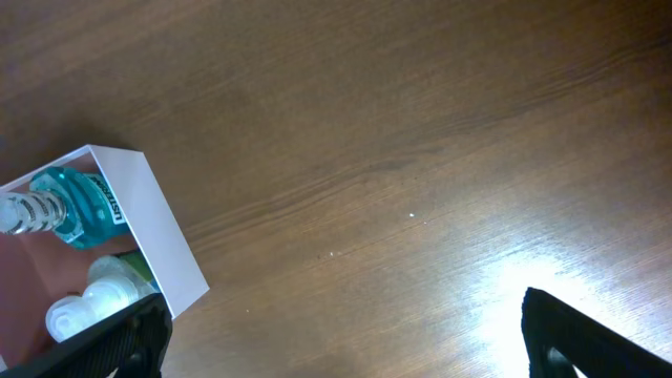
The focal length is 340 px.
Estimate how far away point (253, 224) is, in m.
0.422
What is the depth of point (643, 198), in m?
0.410
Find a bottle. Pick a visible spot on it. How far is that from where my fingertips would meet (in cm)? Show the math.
Where the fingertips would meet: pixel (332, 313), depth ≈ 9.5 cm
Bottle: pixel (68, 206), depth ≈ 28.5 cm
Ahead = object depth − fingertip depth = 28.5 − 9.5 = 19.0 cm
Right of the fingertips ≈ -22.3 cm
Down from the fingertips ≈ -1.9 cm
Total distance = √(ahead² + right² + down²) = √(19.0² + (-22.3)² + (-1.9)²) = 29.4 cm
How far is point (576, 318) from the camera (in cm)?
7.4
